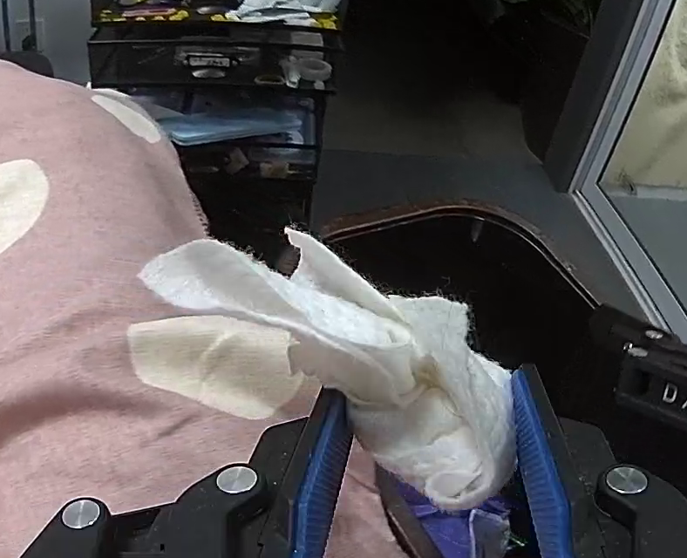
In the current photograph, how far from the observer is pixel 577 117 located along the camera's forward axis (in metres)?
1.512

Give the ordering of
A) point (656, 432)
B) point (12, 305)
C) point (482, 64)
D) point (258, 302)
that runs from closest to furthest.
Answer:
point (258, 302)
point (12, 305)
point (656, 432)
point (482, 64)

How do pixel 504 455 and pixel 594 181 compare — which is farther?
pixel 594 181

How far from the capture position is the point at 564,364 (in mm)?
374

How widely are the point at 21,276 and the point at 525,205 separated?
1.564 m

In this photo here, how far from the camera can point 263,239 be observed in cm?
86.4

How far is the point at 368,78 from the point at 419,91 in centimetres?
22.9

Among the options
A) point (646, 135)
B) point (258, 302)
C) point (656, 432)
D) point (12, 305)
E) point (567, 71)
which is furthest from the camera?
point (567, 71)

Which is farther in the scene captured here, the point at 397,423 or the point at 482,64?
the point at 482,64

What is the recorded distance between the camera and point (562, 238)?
1.474m

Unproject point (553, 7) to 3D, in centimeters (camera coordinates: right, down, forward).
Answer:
(78.8, -106.2, 178.0)

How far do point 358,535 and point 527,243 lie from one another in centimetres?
26.5

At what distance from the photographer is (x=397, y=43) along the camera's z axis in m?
2.565

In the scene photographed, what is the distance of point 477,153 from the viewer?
180.0 centimetres

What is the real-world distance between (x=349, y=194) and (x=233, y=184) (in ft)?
2.642

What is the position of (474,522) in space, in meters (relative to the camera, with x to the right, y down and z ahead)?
(0.102, 0.206, 0.408)

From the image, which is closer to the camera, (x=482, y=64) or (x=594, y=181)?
(x=594, y=181)

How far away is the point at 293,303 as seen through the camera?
0.103 metres

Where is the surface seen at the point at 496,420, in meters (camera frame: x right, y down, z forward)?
(0.031, 0.030, 0.107)

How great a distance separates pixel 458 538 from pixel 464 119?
183.3 cm

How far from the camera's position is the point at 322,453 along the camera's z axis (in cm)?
9.1

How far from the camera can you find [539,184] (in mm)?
1687

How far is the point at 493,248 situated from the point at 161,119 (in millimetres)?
533
